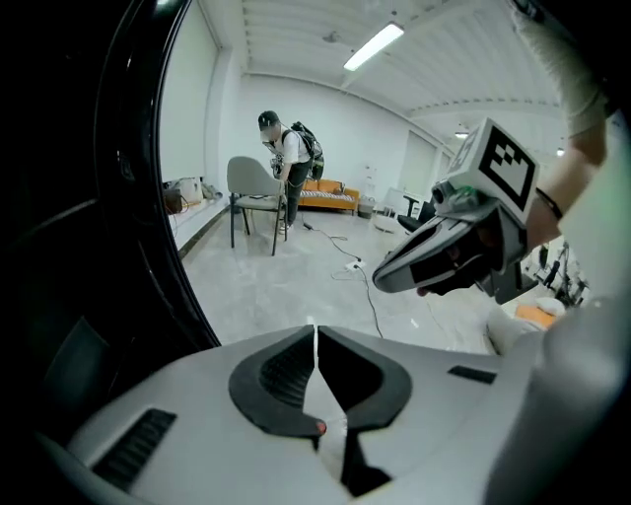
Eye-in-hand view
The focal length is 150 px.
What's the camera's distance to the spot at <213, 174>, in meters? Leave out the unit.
1.767
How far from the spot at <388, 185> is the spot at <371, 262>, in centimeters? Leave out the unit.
334.6
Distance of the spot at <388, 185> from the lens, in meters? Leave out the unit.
3.746
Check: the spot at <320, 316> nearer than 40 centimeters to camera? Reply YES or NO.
NO
